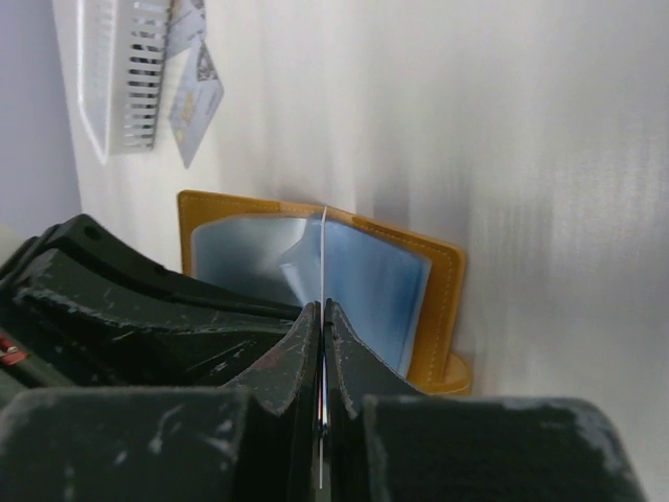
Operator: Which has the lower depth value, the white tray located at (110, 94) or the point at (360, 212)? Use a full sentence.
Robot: Depth-wise, of the white tray located at (110, 94) and the point at (360, 212), the nearer is the point at (360, 212).
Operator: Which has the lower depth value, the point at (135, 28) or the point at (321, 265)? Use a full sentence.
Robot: Depth-wise, of the point at (135, 28) and the point at (321, 265), the nearer is the point at (321, 265).
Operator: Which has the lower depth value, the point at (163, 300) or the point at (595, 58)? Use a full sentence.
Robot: Depth-wise, of the point at (163, 300) and the point at (595, 58), the nearer is the point at (595, 58).
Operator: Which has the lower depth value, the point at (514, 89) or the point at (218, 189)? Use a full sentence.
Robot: Depth-wise, of the point at (514, 89) and the point at (218, 189), the nearer is the point at (514, 89).
